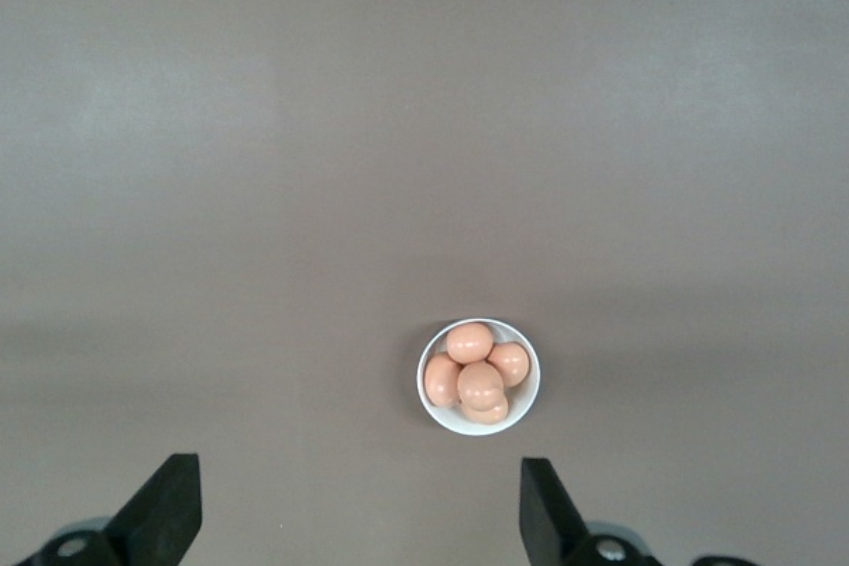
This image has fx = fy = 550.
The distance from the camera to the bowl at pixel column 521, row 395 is 54.1 cm.
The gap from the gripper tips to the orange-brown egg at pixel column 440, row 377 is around 36.7 cm.
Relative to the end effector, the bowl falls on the right.
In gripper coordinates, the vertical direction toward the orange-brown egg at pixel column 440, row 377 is down.
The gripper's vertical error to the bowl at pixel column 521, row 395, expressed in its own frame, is 10.8 cm down.
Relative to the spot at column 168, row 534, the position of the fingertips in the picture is higher.
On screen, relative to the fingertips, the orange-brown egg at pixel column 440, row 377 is higher.
